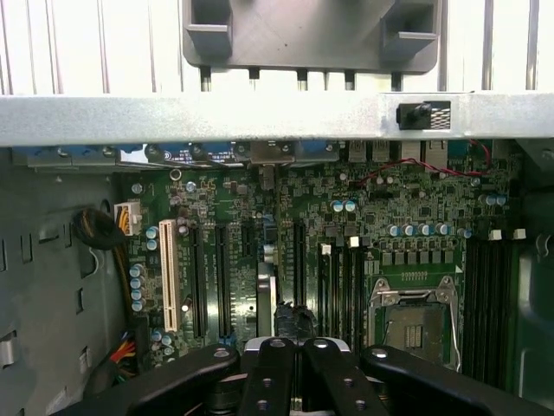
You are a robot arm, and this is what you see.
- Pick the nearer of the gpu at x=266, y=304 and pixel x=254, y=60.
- the gpu at x=266, y=304
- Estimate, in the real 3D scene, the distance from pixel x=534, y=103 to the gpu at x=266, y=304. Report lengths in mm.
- 160 mm
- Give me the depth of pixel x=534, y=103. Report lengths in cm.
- 12.1 cm
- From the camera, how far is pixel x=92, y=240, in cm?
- 20.3 cm
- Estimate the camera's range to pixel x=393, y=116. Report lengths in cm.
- 12.0 cm
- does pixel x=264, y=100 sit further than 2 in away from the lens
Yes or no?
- yes
